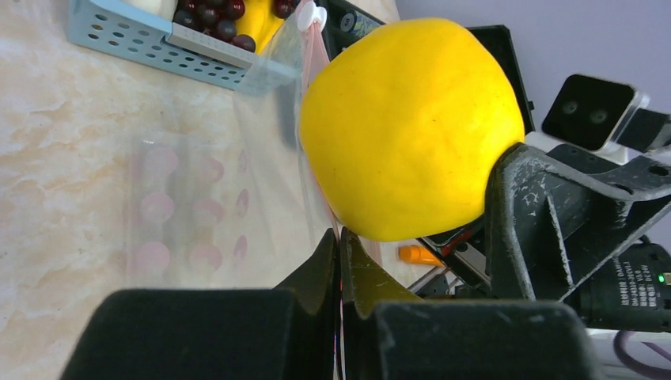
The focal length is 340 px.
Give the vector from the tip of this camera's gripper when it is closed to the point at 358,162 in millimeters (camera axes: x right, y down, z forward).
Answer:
(5, -28, -46)

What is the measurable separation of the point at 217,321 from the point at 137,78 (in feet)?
1.19

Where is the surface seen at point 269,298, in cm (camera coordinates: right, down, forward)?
(-0.7, 1.1, 3.4)

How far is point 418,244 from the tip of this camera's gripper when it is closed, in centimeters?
46.2

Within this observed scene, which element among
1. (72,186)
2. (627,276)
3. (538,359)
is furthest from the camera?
(72,186)

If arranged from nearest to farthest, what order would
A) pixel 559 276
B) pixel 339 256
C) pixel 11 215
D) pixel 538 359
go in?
pixel 538 359 → pixel 339 256 → pixel 559 276 → pixel 11 215

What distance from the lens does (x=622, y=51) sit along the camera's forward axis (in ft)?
1.85

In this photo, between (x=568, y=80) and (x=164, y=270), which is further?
(x=164, y=270)

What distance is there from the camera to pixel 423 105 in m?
0.10

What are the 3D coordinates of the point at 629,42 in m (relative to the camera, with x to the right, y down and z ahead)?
(0.474, -0.243, 0.556)

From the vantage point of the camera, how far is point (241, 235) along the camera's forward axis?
0.37 m

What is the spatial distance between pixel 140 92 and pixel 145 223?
12.6 centimetres

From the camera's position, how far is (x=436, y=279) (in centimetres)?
60.5

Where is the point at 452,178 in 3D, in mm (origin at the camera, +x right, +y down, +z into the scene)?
(32, -3, 99)

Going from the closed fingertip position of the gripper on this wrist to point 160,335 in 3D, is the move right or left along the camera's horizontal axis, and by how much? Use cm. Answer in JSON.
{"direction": "left", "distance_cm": 1.7}

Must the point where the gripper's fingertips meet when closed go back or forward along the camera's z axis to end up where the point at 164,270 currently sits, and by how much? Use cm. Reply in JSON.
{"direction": "forward", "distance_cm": 15.7}

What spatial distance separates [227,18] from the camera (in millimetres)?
320

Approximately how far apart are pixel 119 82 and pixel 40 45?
0.06 meters

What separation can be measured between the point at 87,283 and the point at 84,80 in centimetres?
17.1

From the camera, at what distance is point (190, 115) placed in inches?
13.91

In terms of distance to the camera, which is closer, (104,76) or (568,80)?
(568,80)

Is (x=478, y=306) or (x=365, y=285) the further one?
(x=365, y=285)

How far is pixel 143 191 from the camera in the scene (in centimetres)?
30.7

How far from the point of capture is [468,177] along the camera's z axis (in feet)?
0.33

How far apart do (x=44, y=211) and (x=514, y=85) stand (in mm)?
699

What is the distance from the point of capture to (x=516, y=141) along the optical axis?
103 millimetres

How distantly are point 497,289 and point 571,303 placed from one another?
0.394ft
